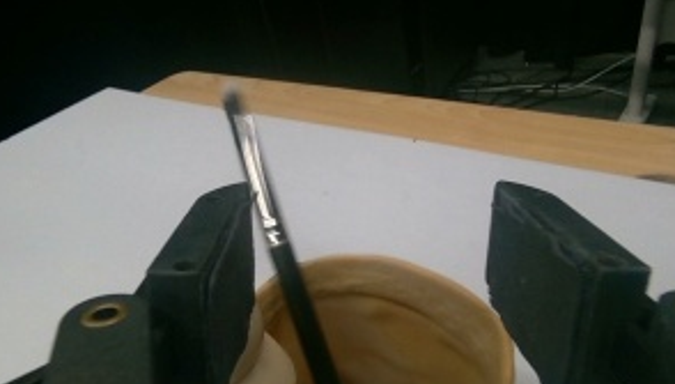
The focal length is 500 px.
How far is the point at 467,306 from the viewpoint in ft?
0.439

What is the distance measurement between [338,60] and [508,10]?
2.542 feet

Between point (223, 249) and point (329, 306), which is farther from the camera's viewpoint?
point (329, 306)

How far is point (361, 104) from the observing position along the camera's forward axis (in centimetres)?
46.5

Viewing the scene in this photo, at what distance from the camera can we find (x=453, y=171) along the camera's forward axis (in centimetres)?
31.8

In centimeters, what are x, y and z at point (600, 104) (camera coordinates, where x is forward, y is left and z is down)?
(166.5, -87.3, -29.0)

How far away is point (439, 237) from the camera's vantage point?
0.885ft

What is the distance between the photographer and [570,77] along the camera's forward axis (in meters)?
1.840

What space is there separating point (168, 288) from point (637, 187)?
0.918ft

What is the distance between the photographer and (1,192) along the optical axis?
0.405m

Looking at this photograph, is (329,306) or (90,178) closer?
(329,306)

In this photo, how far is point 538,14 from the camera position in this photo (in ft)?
6.131

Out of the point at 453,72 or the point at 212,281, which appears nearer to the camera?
the point at 212,281

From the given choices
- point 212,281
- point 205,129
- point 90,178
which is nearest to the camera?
point 212,281

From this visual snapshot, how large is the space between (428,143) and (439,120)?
0.072 metres

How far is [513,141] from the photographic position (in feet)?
1.212

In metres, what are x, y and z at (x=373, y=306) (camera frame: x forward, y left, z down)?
(0.161, -0.011, 0.037)

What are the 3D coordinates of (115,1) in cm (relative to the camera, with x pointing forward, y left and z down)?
(99.9, 45.1, -38.8)

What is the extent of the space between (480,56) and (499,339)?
2107mm

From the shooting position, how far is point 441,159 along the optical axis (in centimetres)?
33.2

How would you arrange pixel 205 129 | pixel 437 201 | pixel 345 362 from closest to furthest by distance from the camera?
pixel 345 362 < pixel 437 201 < pixel 205 129

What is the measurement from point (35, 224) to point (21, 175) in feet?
0.318
